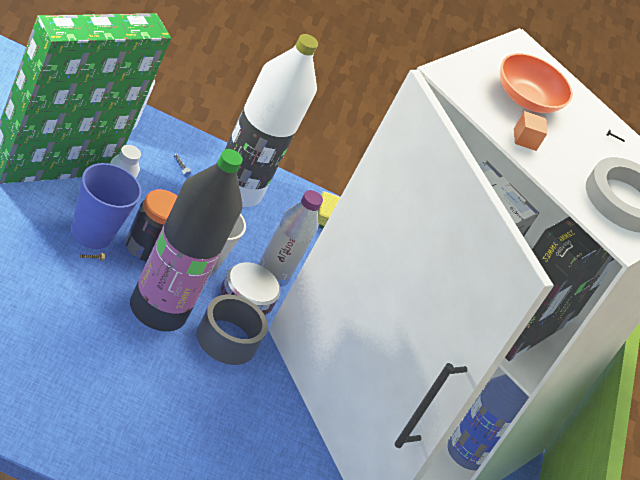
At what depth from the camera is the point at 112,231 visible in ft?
8.695

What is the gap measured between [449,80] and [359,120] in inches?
80.45

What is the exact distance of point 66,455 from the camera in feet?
7.834

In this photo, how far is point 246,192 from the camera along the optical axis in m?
2.841

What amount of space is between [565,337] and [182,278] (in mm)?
537

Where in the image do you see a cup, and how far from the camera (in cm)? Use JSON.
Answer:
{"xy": [103, 204], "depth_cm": 259.5}

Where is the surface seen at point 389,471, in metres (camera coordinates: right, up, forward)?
(0.093, -0.310, 2.444)

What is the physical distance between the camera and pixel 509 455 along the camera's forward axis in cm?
257.2

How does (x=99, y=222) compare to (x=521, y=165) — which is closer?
(x=521, y=165)

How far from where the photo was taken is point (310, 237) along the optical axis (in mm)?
2705

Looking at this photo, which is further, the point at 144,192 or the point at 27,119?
the point at 144,192

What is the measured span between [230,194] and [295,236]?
258mm

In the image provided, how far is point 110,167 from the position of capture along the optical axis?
265.8 centimetres

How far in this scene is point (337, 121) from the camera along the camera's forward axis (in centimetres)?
437.8

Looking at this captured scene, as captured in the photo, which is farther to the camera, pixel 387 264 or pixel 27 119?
pixel 27 119

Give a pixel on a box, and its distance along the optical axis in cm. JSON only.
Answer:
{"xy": [78, 93], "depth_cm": 261.8}

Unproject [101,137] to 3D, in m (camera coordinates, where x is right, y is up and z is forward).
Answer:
(-0.326, 0.153, 2.717)

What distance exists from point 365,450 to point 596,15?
294.0cm

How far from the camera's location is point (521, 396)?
2.555 metres
